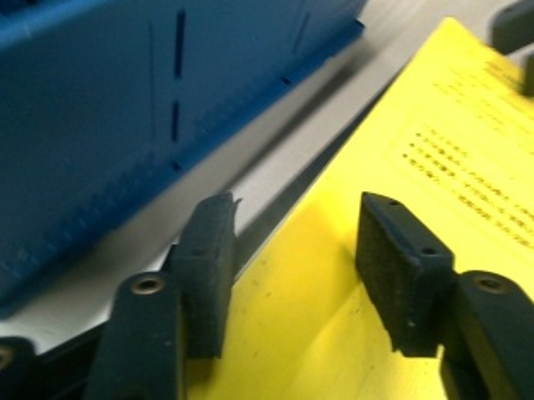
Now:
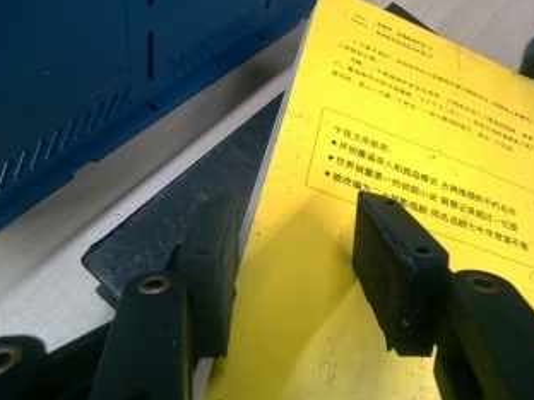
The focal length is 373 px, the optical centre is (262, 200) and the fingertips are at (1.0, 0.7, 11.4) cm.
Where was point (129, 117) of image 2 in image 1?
[151, 180]
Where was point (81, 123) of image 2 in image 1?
[102, 197]
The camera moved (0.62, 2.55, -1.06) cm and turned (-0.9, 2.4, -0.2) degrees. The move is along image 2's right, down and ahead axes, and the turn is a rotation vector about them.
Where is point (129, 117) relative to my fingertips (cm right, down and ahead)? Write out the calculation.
In image 1: (151, 180)
Lens distortion: small
Without the rotation = (151, 180) rotated by (0.9, -2.4, 0.2) degrees = (134, 173)
Shift in y = 173 − 117 = 56 px
Pixels from centre = 173 − 200 = -27 px
Depth = (focal length × move down − pixels from centre × move ahead) ÷ shift = (373 × 2.55 − (-27) × (-1.06)) ÷ 56 = (951.15 − 28.62) ÷ 56 = 922.53 ÷ 56 = 16.5 cm
Right of the camera = (x − centre x) × depth ÷ focal length = (129 − 262) × 16.5 ÷ 373 = -5.9 cm
Down from the camera = (y − centre y) × depth ÷ focal length = (117 − 200) × 16.5 ÷ 373 = -3.7 cm
From the fingertips = (right, down, depth) − fingertips = (-5.9, -3.7, 16.5) − (1.0, 0.7, 11.4) = (-6.9, -4.4, 5.1) cm
Between the fingers? no
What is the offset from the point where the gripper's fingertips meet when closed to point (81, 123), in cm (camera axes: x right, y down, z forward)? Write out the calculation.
In image 1: (102, 197)
Lens distortion: small
Without the rotation = (102, 197) rotated by (0.9, -2.4, 0.2) degrees = (83, 190)
Shift in y = 190 − 123 = 67 px
Pixels from centre = 190 − 200 = -10 px
Depth = (focal length × move down − pixels from centre × move ahead) ÷ shift = (373 × 2.55 − (-10) × (-1.06)) ÷ 67 = (951.15 − 10.6) ÷ 67 = 940.55 ÷ 67 = 14.0 cm
Right of the camera = (x − centre x) × depth ÷ focal length = (81 − 262) × 14.0 ÷ 373 = -6.8 cm
Down from the camera = (y − centre y) × depth ÷ focal length = (123 − 200) × 14.0 ÷ 373 = -2.9 cm
From the fingertips = (right, down, depth) − fingertips = (-6.8, -2.9, 14.0) − (1.0, 0.7, 11.4) = (-7.8, -3.6, 2.6) cm
Between the fingers? no
